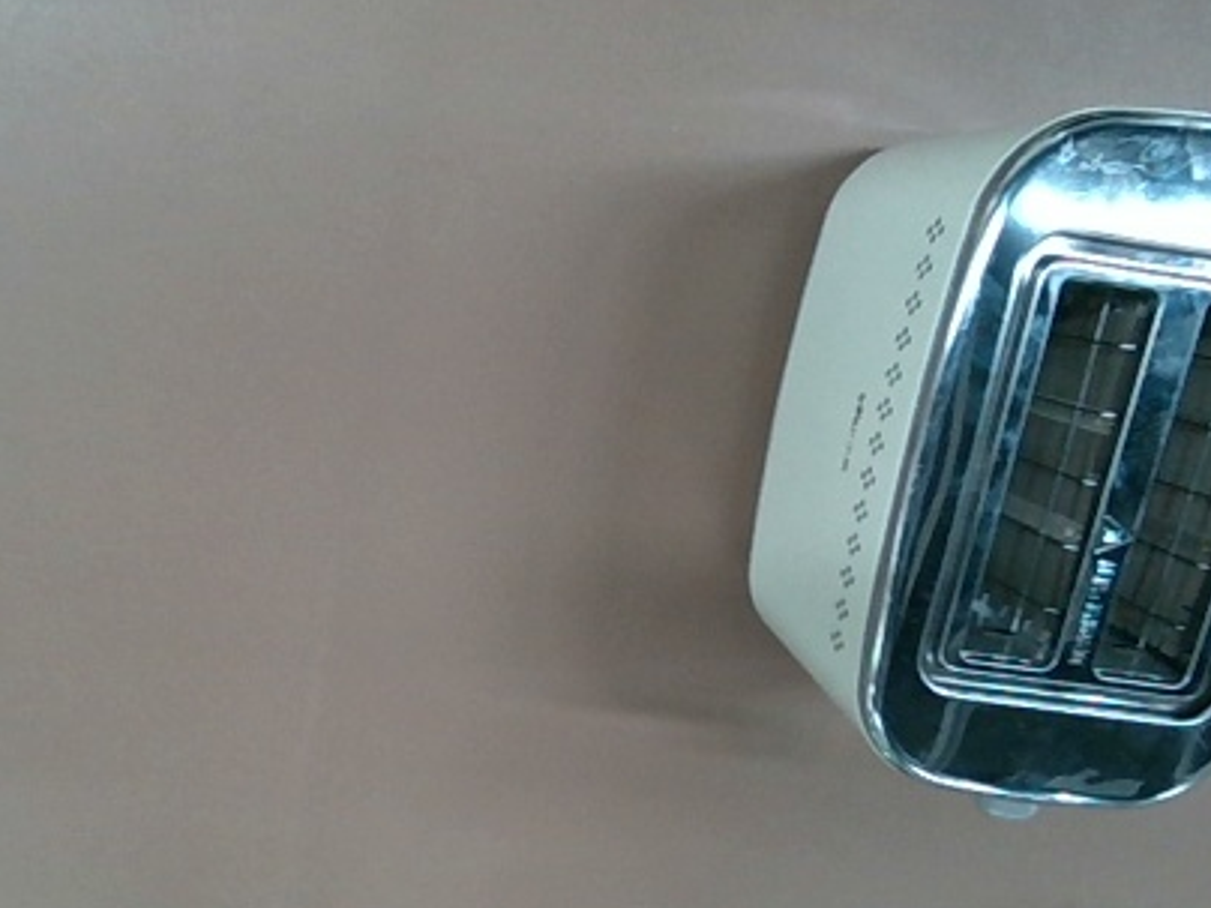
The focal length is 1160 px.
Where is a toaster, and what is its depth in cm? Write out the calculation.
Location: (1083, 346)
Edge pixels: (970, 790), (1146, 111)
Size in pixels = sqrt((1146 - 970)**2 + (790 - 111)**2) = 701 px
Actual size ~ 24.5 cm
Depth = focal length * actual size / size in pixels = 1160 * 24.5 / 701 = 40.5 cm
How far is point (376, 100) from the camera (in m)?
0.537
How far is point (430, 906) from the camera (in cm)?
64.7
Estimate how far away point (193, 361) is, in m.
0.566
